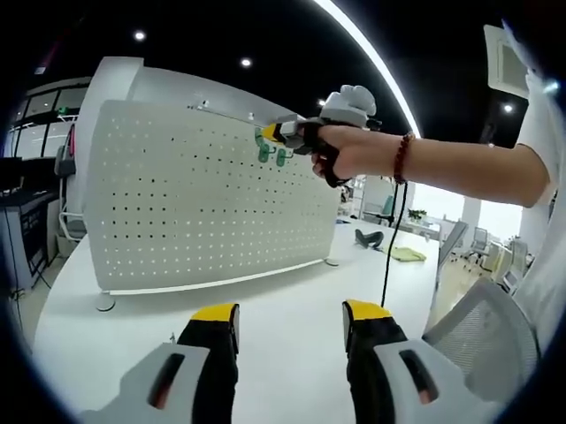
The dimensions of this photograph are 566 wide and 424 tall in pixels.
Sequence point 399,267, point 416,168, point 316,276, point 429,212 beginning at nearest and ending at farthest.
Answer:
point 416,168 < point 316,276 < point 399,267 < point 429,212

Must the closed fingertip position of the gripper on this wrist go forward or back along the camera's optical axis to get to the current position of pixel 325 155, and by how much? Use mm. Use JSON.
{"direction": "forward", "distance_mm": 133}

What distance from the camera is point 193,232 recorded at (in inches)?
13.36

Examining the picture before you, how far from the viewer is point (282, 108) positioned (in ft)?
10.69

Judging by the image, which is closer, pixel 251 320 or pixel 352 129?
pixel 352 129

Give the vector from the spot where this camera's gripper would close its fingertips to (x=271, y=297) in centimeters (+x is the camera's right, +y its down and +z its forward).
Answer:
(-3.5, 13.3, 27.1)

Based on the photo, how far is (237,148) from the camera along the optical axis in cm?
36.1

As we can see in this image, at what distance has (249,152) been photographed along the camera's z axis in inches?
15.04

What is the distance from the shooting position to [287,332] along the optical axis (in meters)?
0.29

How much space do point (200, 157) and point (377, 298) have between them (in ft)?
1.76

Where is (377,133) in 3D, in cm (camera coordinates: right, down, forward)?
(10.6, -9.8, 18.8)

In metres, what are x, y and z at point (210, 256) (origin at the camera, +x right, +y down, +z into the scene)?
(-0.168, 0.087, 0.374)

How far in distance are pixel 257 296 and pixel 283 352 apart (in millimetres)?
166

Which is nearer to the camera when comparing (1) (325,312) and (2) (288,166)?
(1) (325,312)

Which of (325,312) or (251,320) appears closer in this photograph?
(251,320)

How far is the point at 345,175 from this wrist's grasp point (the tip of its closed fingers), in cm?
16.1

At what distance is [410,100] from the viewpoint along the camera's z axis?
2316 millimetres

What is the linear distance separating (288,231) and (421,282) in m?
0.53

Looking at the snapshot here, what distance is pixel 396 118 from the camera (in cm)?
319.5

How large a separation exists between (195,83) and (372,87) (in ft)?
9.47

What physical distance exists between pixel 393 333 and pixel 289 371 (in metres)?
0.22

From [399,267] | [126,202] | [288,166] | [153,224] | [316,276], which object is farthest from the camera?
[399,267]

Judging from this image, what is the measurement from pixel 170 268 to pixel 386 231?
1672 mm

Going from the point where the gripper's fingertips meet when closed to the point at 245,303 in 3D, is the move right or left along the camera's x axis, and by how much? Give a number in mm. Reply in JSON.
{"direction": "left", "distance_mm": 86}

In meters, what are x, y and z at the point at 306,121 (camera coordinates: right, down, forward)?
(0.027, -0.137, 0.245)

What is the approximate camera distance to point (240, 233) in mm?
414

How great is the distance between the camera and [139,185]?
24.9cm
